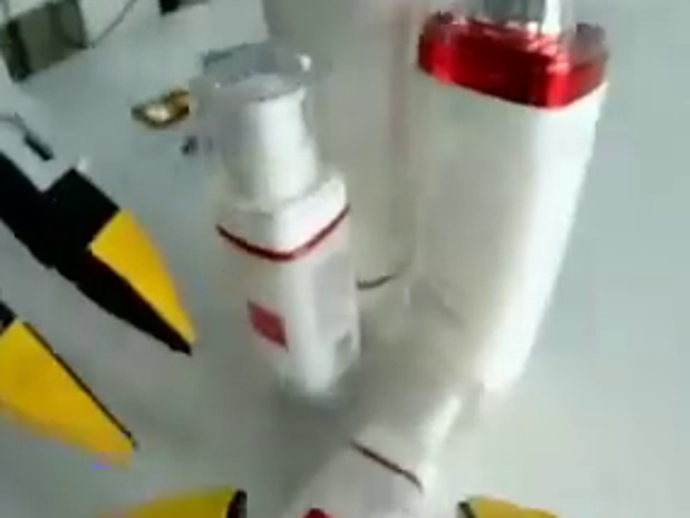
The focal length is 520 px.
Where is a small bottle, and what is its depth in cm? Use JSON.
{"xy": [284, 226], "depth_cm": 11.6}
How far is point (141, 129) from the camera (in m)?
0.35
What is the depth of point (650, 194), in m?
0.26
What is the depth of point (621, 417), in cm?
16.7
